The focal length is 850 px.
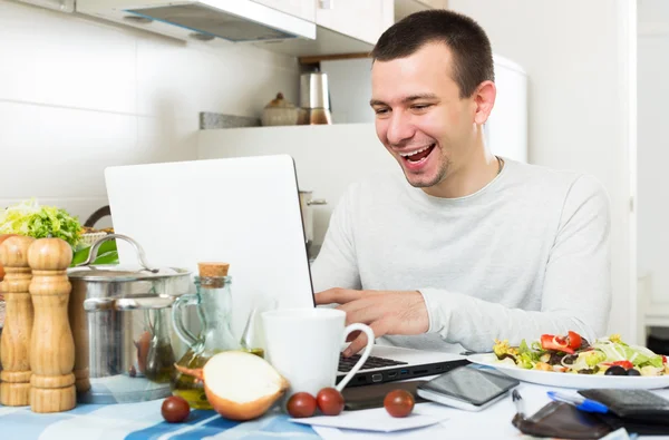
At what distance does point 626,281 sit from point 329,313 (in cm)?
284

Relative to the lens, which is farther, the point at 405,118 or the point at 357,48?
the point at 357,48

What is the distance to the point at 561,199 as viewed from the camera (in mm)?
1737

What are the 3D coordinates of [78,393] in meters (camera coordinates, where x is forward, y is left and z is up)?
(1.04, 0.31, -0.21)

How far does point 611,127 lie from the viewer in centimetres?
358

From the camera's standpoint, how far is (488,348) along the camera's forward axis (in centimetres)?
137

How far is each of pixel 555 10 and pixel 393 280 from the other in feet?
7.57

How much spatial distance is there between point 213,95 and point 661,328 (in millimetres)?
3419

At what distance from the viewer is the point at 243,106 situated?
10.2 feet

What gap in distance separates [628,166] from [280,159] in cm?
282

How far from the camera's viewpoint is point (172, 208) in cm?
119

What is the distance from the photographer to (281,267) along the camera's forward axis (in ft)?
3.65

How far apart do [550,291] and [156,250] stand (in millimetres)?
759

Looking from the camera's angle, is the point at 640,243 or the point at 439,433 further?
the point at 640,243

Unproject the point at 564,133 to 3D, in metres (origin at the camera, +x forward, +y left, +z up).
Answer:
(3.68, -1.00, 0.38)

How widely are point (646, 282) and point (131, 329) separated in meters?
4.44

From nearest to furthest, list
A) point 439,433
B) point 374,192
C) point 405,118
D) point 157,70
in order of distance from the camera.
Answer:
point 439,433 → point 405,118 → point 374,192 → point 157,70

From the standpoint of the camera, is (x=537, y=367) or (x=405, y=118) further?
(x=405, y=118)

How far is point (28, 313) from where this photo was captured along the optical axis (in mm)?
1042

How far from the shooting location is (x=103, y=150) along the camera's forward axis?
2.38 m

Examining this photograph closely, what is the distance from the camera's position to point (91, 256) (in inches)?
43.9

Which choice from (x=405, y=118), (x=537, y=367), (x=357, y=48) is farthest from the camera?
(x=357, y=48)

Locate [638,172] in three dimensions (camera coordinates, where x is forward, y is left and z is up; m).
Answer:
(4.98, -1.78, 0.28)
